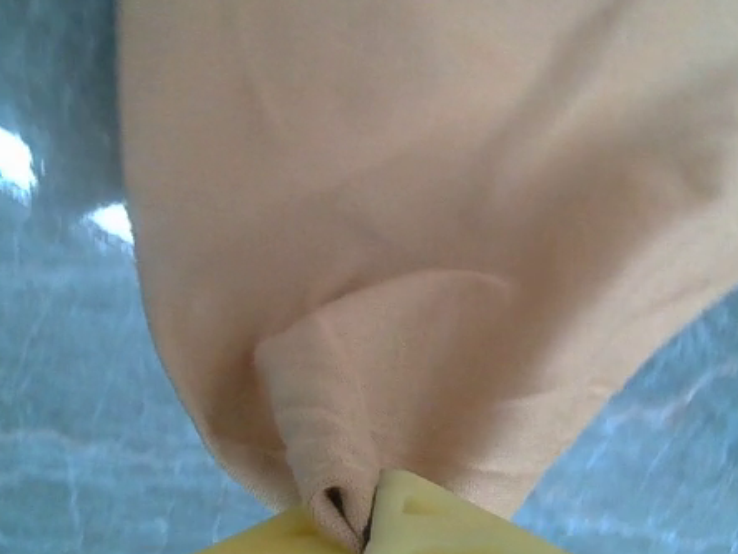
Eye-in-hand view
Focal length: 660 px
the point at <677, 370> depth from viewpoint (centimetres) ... 17.7
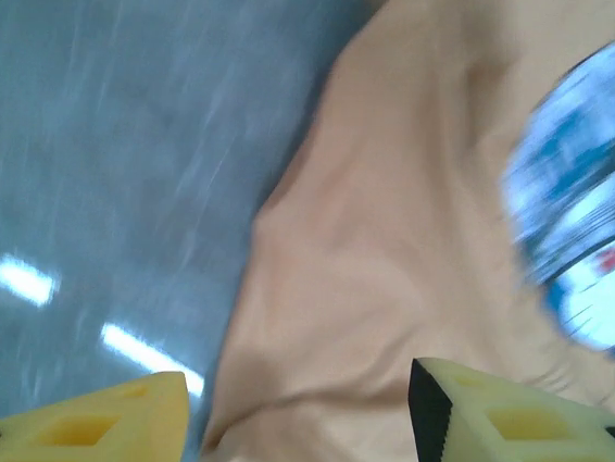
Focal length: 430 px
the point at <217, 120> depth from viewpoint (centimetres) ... 16.5
